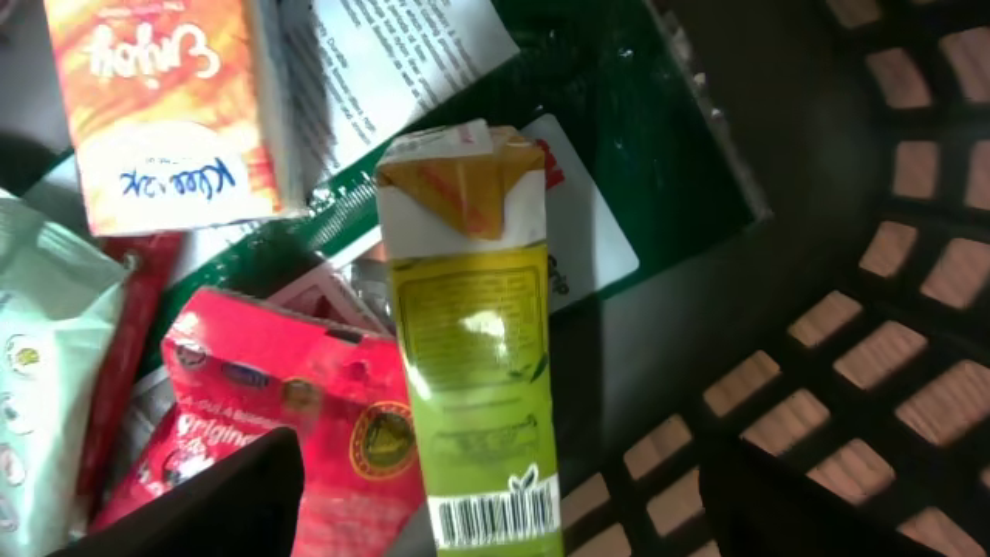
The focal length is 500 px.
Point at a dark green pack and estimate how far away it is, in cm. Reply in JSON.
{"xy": [619, 141], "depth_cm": 15.8}
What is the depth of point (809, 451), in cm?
13.8
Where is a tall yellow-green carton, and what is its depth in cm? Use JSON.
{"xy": [472, 356], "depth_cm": 12.0}
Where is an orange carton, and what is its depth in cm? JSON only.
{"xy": [157, 109], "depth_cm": 12.3}
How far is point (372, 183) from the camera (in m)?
0.155
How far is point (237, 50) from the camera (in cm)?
12.3
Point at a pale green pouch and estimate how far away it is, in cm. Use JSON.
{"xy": [39, 356], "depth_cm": 13.4}
